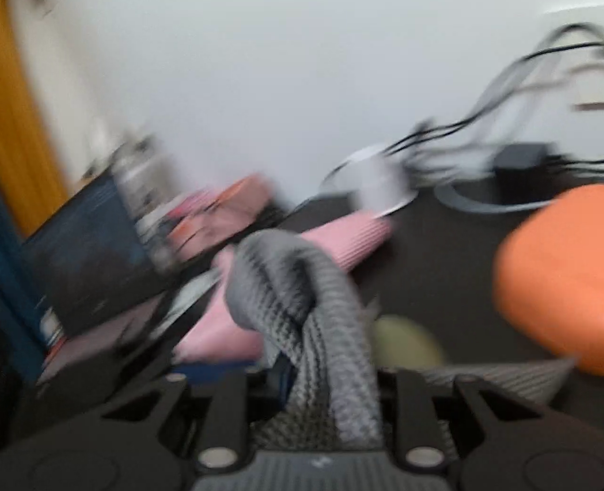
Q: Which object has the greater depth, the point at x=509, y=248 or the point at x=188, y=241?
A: the point at x=188, y=241
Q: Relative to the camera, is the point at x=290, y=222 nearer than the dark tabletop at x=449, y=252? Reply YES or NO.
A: NO
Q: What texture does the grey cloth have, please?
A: A waffle-like, knitted texture
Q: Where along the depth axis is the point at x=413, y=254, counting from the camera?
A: 29.9 cm
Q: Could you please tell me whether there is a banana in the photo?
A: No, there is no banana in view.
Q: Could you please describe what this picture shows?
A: A slightly blurry view shows a gripper with a bunched-up cloth above a dark table, with an orange object, a pink rolled item, cables and other clutter against a white wall.
